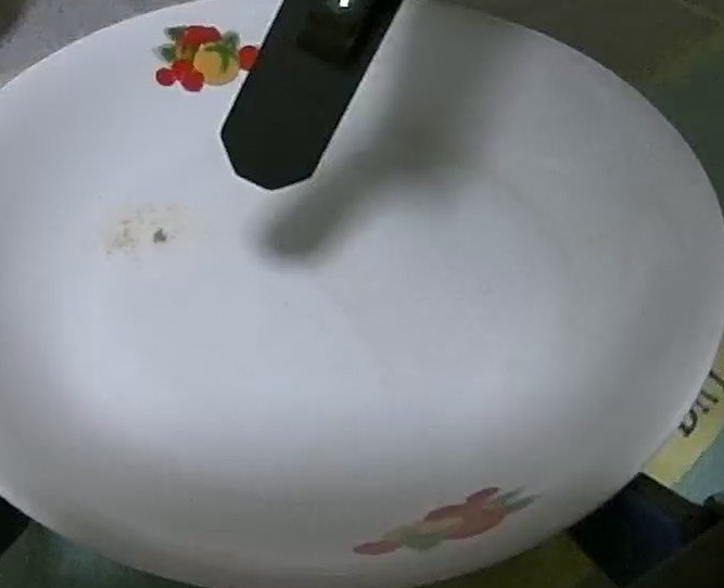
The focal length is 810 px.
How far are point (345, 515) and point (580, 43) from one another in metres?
0.228

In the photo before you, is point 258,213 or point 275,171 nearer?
point 275,171

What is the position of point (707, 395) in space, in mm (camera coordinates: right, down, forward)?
(84, 25, 183)

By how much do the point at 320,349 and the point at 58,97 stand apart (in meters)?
0.096

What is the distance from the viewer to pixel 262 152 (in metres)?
0.142

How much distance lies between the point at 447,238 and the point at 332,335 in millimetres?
40

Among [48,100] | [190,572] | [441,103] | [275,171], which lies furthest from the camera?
[441,103]

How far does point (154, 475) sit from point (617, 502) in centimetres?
8.2

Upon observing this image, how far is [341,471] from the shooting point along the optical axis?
0.150 meters

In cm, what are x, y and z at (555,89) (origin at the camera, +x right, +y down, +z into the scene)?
(5.0, -5.1, 19.7)

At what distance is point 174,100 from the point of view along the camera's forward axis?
214 mm

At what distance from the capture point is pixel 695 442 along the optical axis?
6.84 inches

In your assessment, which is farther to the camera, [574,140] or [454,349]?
[574,140]

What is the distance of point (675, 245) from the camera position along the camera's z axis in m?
0.160

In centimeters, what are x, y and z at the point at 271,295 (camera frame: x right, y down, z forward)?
(-2.0, 0.0, 18.2)

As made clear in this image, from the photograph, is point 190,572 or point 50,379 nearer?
point 190,572

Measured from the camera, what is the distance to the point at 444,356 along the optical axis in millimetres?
170

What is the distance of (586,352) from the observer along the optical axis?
0.534 ft

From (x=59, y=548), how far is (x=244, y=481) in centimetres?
4.1

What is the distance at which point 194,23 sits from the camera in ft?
0.715

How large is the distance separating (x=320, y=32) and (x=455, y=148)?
8.7 centimetres

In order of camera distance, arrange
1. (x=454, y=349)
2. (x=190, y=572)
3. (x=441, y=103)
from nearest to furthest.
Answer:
(x=190, y=572), (x=454, y=349), (x=441, y=103)

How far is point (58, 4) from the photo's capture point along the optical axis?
1.029 ft
